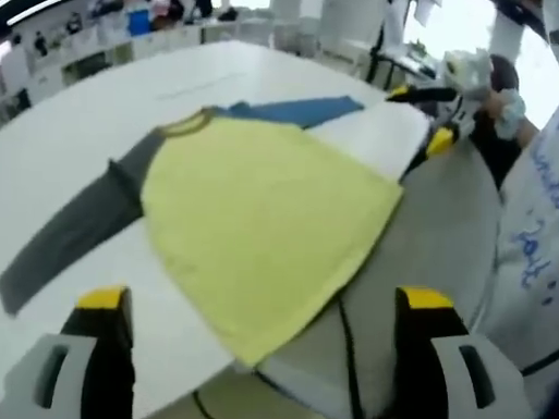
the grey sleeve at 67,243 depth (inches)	8.8
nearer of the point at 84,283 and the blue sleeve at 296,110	point at 84,283
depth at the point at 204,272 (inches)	9.7
